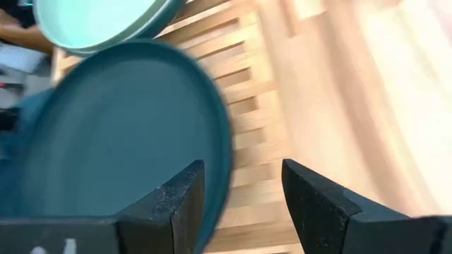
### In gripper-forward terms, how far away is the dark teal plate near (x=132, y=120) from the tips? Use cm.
8.6 centimetres in the pointing direction.

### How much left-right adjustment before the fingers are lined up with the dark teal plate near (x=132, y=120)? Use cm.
It comes to 8.8 centimetres to the left.

